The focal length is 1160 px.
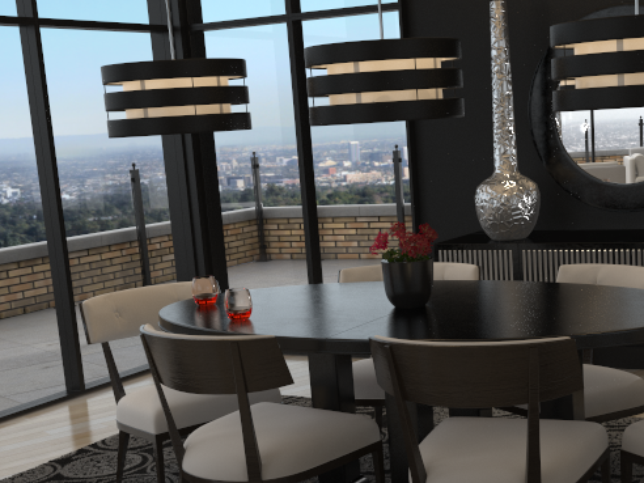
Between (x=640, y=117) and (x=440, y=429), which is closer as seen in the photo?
(x=440, y=429)

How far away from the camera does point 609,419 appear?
13.4 ft

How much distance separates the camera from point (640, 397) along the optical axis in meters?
4.16

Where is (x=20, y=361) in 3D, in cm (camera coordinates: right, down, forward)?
(-160, 65, 633)

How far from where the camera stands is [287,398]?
607cm

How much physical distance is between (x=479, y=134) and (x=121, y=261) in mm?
2239

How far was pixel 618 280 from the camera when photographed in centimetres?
446

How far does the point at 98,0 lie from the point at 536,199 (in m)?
2.78

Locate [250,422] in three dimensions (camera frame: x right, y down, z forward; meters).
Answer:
(-0.22, 0.57, 3.62)

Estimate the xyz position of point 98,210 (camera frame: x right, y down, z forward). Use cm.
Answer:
(-127, -17, 685)

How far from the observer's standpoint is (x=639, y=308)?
371 cm

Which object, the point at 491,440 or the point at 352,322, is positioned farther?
the point at 352,322

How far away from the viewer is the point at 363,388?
455cm

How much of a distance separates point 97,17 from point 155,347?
3.58m

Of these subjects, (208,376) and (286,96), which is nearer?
(208,376)

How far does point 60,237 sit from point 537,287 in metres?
3.15

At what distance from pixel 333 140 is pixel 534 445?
157 inches

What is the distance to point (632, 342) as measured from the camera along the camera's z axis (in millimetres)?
3376

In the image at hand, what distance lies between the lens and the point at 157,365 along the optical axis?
381cm

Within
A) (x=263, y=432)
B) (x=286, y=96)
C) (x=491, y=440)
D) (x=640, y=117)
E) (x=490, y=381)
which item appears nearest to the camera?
(x=490, y=381)

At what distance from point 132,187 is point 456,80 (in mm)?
3546

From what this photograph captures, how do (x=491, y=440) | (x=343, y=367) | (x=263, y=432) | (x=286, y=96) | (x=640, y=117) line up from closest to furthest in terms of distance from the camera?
(x=491, y=440) < (x=263, y=432) < (x=343, y=367) < (x=640, y=117) < (x=286, y=96)

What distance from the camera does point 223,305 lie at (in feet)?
14.6
